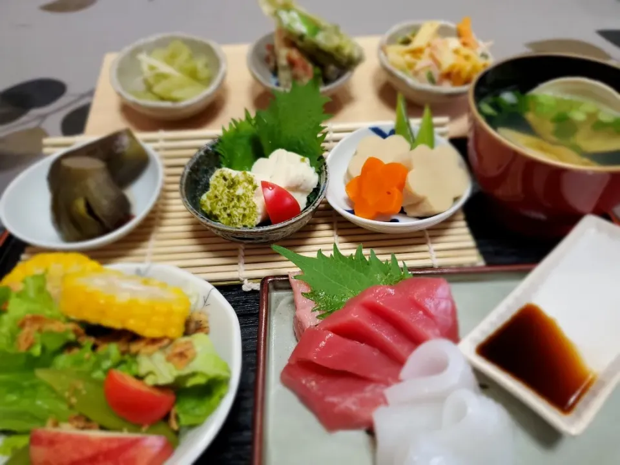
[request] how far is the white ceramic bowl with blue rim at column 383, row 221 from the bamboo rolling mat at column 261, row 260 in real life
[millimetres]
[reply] 77
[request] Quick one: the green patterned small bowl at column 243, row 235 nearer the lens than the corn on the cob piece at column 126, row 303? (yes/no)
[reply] No
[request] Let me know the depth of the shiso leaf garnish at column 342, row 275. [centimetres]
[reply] 31.8
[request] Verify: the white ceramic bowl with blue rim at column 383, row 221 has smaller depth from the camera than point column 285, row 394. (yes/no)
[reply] No
